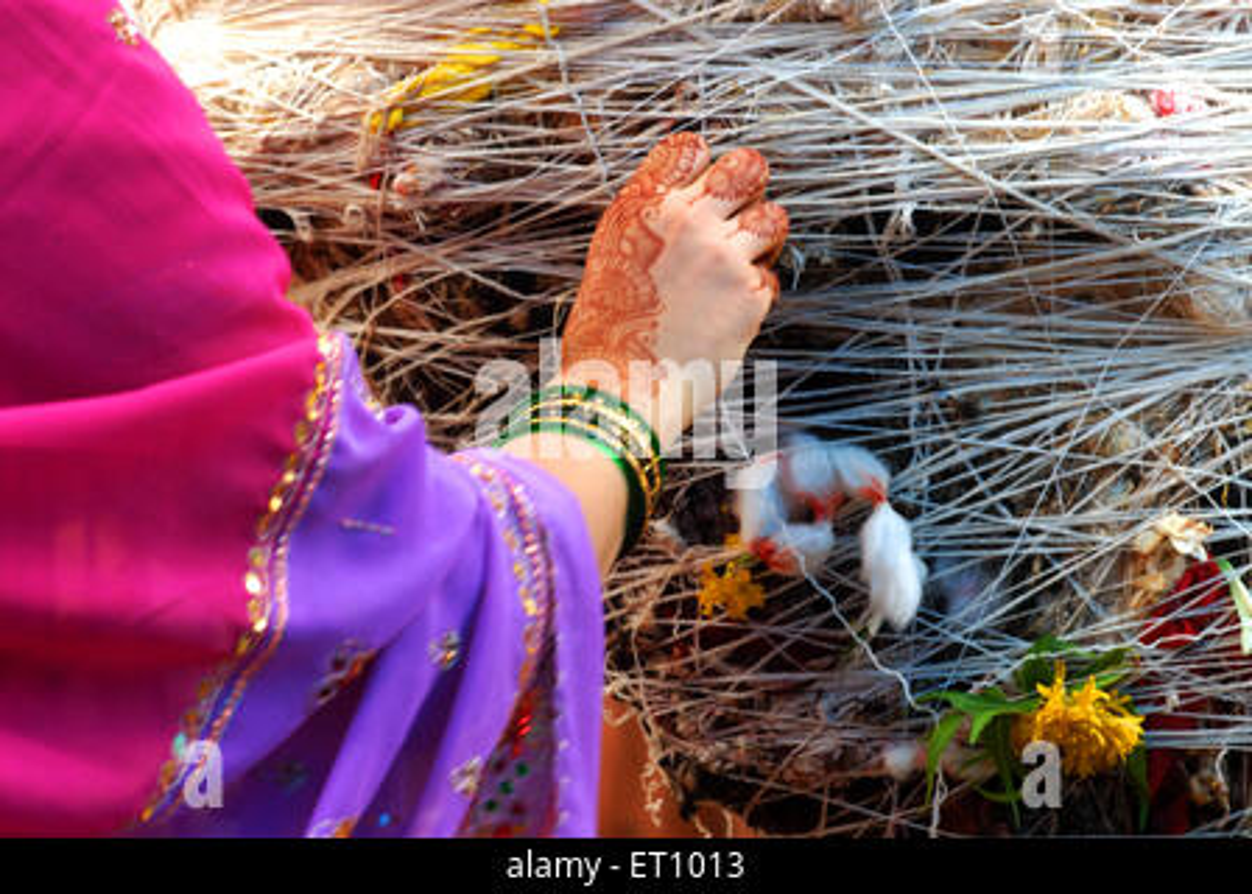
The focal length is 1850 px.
Q1. Camera distance of the spot at pixel (616, 345)? Roughly is fine. Tell me briefly.
A1. Close to 77 centimetres.

Q2. Camera distance of the green glass bangle at (610, 453)? Roughly is fine. Tell me briefly.
A2. Close to 73 centimetres.

Q3. Camera distance of the spot at pixel (350, 616)? Roughly is fine. Tell me briefly.
A3. Close to 63 centimetres.

Q4. Camera distance of the spot at pixel (619, 423)? Roughly is fine. Tell me briefly.
A4. Close to 74 centimetres.

Q5. Camera distance of the spot at pixel (1043, 280)? Roughly is fine. Tell me briefly.
A5. Close to 82 centimetres.

